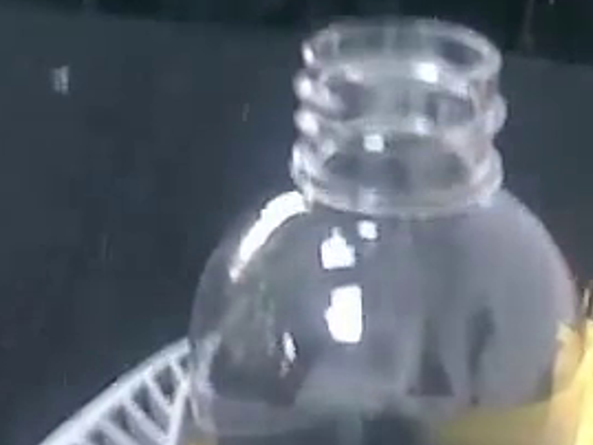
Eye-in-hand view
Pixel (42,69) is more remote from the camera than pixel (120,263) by 114 millimeters.
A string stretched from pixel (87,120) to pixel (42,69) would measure 53 millimeters.
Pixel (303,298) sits 101 millimeters from the camera.
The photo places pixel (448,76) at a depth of 101 millimeters.
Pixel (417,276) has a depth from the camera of 99 millimeters.
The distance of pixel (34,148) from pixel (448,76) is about 338 millimeters.
